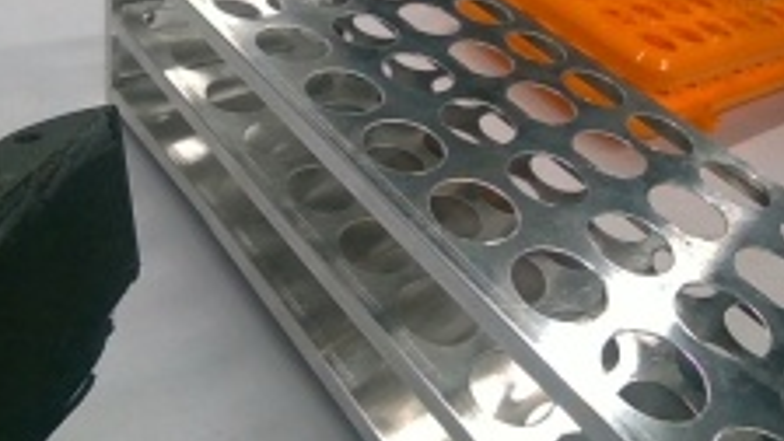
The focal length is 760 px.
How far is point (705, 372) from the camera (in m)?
0.132
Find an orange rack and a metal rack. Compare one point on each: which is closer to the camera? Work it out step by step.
Orange rack: pixel (708, 40), depth ≈ 33.3 cm
Metal rack: pixel (621, 358), depth ≈ 13.0 cm
Comparison: 13.0 < 33.3
Closer to the camera: metal rack
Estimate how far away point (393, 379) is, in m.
0.185
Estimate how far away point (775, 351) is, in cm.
14.1
